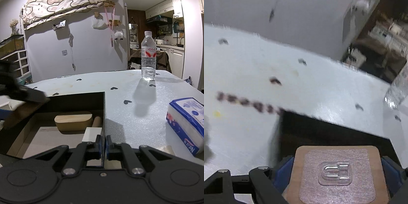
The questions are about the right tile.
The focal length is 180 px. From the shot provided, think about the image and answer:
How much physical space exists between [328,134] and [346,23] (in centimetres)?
105.7

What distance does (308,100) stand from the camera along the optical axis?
41.9 cm

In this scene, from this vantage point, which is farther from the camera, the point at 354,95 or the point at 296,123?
the point at 354,95

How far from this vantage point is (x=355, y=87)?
0.578m

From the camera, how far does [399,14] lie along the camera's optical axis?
2926mm

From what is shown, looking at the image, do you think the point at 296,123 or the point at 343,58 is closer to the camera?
the point at 296,123

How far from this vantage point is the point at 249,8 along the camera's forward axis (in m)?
1.031

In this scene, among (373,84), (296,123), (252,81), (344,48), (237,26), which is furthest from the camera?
(344,48)

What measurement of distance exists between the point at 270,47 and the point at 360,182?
53.4 cm

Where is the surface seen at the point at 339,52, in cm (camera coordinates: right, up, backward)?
(22.9, 35.4, -125.9)

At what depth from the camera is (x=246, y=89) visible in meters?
0.366

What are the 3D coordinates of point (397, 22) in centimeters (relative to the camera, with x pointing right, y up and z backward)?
(166.3, 158.2, -297.2)

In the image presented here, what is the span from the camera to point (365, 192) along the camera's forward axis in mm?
94

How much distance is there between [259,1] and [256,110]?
0.965 m

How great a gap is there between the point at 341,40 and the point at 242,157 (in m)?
1.138

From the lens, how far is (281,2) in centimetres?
103.4

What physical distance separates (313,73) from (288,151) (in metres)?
0.301

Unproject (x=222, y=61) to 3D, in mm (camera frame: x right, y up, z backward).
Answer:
(-205, 99, -409)

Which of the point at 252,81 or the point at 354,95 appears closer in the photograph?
the point at 252,81

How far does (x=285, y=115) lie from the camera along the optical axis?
0.844ft

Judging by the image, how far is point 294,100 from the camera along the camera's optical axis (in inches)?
15.75

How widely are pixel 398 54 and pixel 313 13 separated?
2.196 ft

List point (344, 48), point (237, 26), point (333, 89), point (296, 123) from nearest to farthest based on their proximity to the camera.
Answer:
point (296, 123), point (333, 89), point (237, 26), point (344, 48)
